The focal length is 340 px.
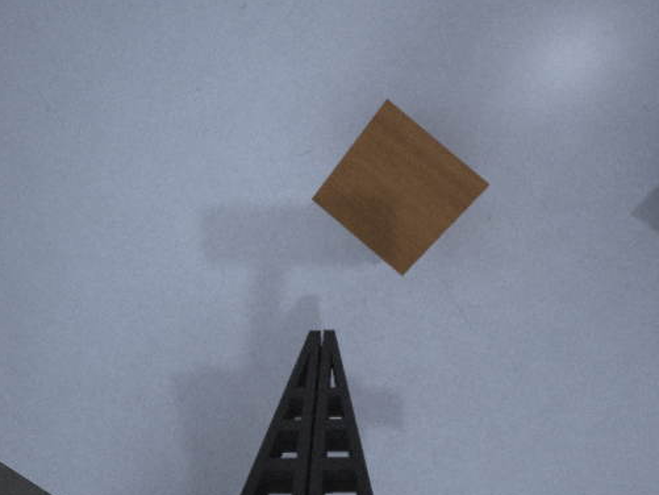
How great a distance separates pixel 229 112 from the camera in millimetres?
176

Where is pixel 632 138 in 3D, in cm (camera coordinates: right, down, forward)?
(12.3, -4.4, 12.8)

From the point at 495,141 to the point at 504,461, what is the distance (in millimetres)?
170

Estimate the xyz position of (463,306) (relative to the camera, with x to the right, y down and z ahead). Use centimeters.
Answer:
(6.8, 2.8, 16.9)

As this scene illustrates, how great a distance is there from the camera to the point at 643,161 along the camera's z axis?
0.129m

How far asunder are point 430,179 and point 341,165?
0.032 m

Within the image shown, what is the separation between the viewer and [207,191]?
0.635ft

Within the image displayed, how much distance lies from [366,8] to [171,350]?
228 mm

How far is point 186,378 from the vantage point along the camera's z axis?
24.0 centimetres

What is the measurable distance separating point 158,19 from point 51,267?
178 millimetres

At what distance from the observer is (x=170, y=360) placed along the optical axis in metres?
0.239

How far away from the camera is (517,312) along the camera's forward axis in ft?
0.532

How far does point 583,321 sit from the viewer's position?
0.154 m

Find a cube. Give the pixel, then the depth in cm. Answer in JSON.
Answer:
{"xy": [399, 188], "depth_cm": 11.8}

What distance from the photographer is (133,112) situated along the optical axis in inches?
7.59
